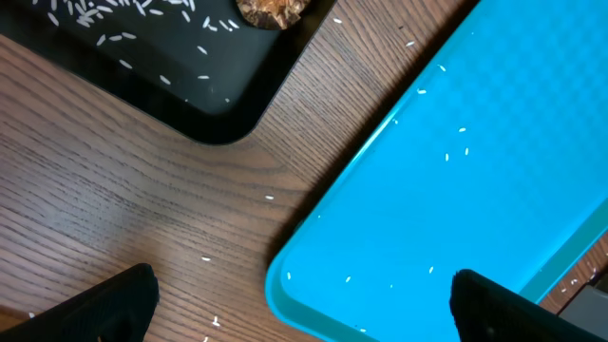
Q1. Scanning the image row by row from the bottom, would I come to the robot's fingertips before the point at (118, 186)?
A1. yes

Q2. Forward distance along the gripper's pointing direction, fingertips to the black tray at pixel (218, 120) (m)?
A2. 0.117

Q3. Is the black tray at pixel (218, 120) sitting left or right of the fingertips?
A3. left

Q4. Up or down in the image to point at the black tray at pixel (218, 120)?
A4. up

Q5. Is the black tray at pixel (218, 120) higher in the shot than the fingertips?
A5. yes

